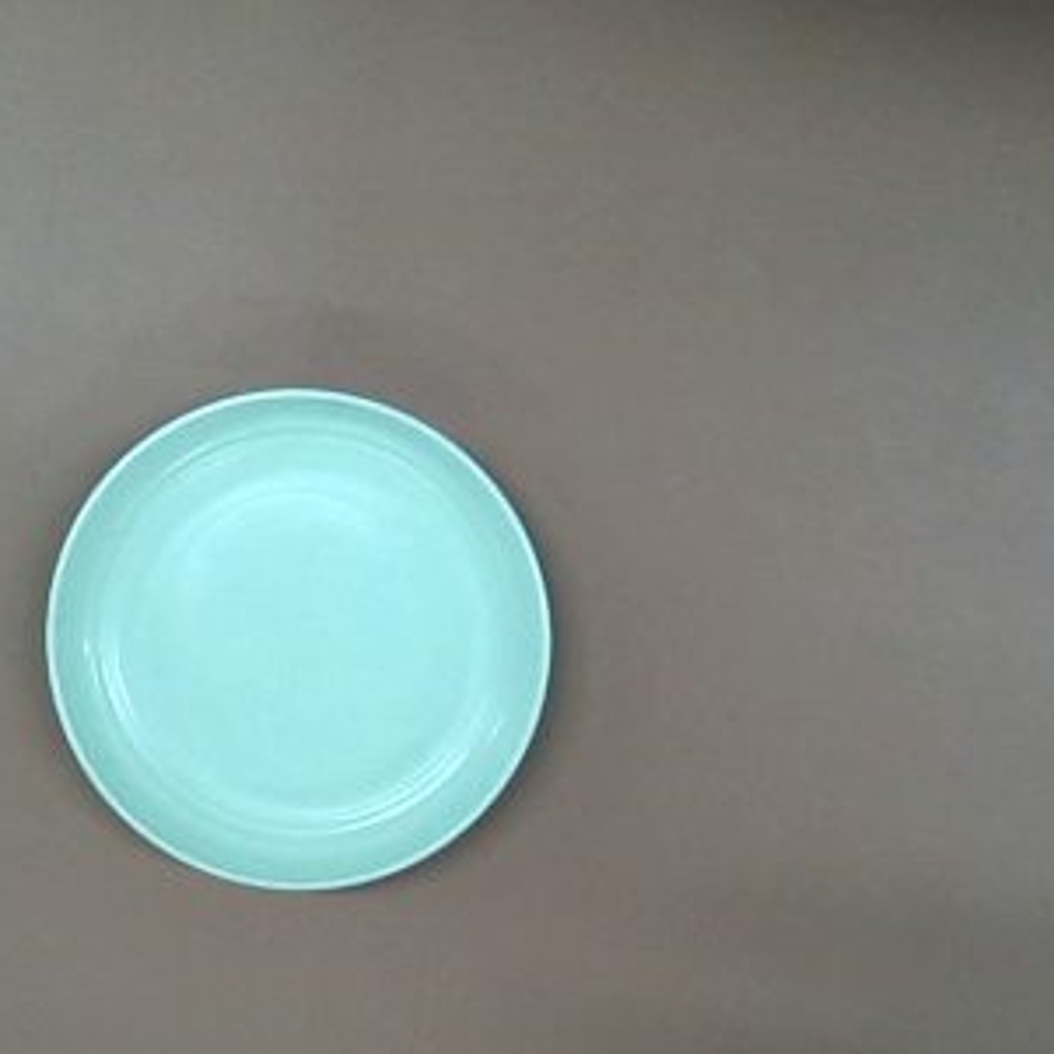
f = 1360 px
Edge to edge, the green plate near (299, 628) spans 19.9 cm.
